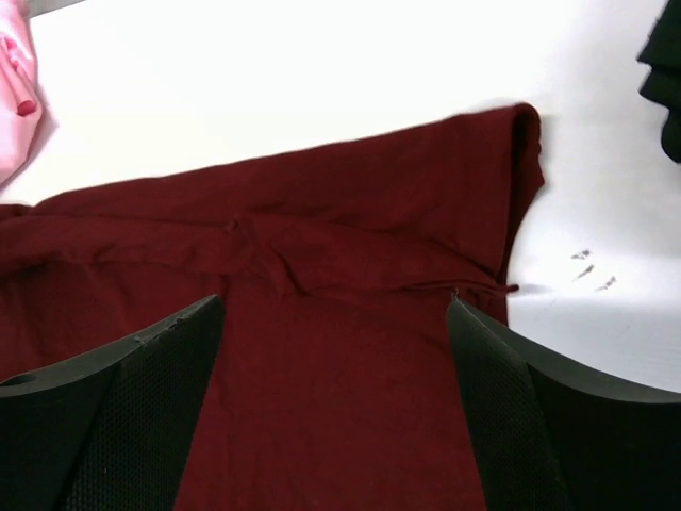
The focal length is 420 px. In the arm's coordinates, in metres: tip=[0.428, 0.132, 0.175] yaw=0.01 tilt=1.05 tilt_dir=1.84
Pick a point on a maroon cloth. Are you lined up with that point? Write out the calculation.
Maroon cloth: pixel (336, 249)
Spot straight below the gripper: (433, 306)
Gap right in the image: about -0.063 m
Gap up in the image: about 0.040 m
Image right, in the arm's axes = (cos(yaw), sin(yaw)) = (cos(0.01), sin(0.01)) = (1.000, 0.010)
Image up, in the arm's axes = (-sin(yaw), cos(yaw)) = (-0.010, 1.000)
Move = gap right * image right + gap up * image up = -0.063 * (1.000, 0.010) + 0.040 * (-0.010, 1.000) = (-0.063, 0.039) m
New position = tip + move = (0.428, 0.132) + (-0.063, 0.039) = (0.365, 0.171) m
Distance to move = sqrt((-0.063)^2 + 0.039^2) = 0.074 m
Lined up (within 0.02 m)? 0.074 >= 0.02, so no
